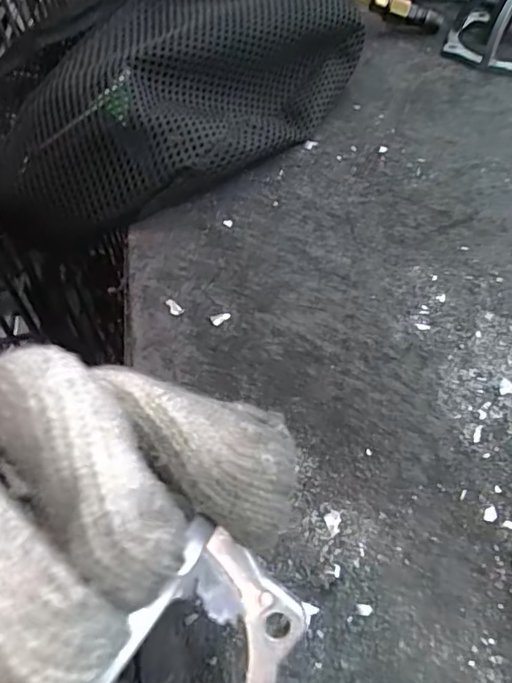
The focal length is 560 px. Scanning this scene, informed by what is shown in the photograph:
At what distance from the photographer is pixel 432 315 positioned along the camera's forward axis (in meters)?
0.236

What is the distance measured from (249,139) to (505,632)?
24.0 cm

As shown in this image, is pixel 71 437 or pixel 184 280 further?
pixel 184 280

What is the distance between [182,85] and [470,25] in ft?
0.792

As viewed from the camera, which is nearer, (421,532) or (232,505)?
(232,505)

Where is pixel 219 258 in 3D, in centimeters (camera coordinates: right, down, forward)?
(-1.7, -3.8, 26.1)

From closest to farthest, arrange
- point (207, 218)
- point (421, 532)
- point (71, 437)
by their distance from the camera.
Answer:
point (71, 437), point (421, 532), point (207, 218)

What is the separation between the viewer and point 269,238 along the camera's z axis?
0.889 ft

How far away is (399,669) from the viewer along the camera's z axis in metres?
0.154

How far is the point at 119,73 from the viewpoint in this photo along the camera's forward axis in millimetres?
281

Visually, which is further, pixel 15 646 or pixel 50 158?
pixel 50 158

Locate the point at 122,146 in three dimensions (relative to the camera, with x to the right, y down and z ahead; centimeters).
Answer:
(-6.4, -9.3, 27.0)

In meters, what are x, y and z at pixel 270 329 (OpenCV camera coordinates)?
(0.006, -0.005, 0.235)

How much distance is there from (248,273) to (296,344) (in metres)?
0.046

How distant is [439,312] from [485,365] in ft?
0.103

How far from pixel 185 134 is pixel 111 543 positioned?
21.5 cm

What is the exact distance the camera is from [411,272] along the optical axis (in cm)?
25.3

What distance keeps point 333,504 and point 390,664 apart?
48 millimetres

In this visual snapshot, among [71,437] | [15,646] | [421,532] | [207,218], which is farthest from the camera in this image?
[207,218]

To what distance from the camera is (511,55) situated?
364mm

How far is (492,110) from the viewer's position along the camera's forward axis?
33.3 cm

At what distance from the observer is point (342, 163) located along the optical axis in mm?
309

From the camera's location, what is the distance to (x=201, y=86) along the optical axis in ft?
1.006
